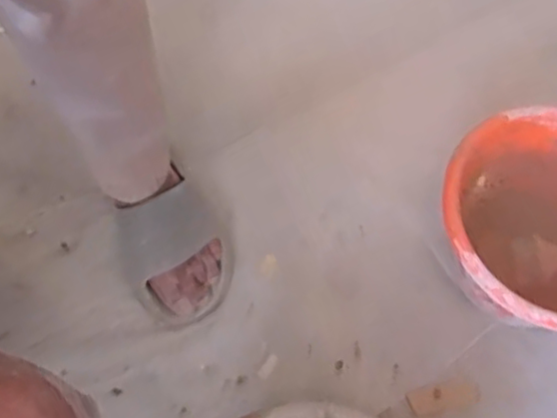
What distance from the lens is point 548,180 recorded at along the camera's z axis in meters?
0.746

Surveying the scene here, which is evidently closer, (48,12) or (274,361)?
(48,12)

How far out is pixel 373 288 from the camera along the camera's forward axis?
78.9 centimetres

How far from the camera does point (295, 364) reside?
2.477ft

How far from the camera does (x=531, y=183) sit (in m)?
0.751

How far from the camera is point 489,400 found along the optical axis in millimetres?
737

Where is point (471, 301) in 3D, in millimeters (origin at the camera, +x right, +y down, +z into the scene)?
(228, 108, 784)

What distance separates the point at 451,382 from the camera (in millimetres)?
747

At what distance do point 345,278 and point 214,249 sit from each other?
159mm

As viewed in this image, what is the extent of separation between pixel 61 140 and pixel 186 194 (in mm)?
198

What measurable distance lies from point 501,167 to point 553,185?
6.0cm

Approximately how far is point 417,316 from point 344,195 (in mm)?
174

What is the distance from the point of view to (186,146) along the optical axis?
0.831 m

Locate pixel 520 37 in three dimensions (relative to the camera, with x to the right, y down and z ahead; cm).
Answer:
(35.1, -24.9, 93.6)

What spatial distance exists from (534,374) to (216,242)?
38.8cm

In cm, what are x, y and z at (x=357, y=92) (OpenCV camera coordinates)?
(11.1, -16.3, 91.1)

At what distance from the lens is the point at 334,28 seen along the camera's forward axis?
962mm

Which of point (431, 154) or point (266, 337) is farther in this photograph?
point (431, 154)

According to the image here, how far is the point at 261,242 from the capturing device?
2.631ft

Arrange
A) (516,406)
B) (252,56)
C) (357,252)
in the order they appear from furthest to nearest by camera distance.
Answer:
(252,56), (357,252), (516,406)

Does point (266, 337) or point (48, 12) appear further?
point (266, 337)

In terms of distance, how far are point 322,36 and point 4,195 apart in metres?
0.483

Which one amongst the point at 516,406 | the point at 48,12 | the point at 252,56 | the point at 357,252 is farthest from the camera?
the point at 252,56
